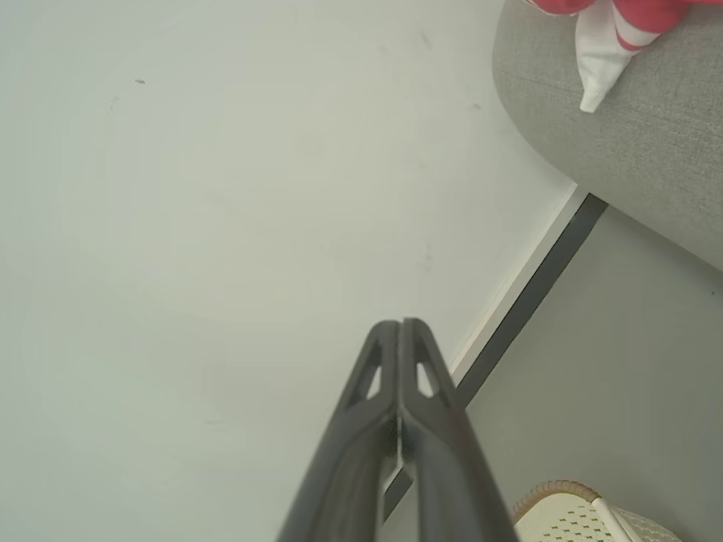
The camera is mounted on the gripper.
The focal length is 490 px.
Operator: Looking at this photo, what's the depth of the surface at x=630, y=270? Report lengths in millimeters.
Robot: Roughly 590 millimeters
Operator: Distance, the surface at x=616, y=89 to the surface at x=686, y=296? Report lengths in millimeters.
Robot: Roughly 354 millimeters
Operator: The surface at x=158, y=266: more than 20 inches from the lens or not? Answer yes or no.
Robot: Yes
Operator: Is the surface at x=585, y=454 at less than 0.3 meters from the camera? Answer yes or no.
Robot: No
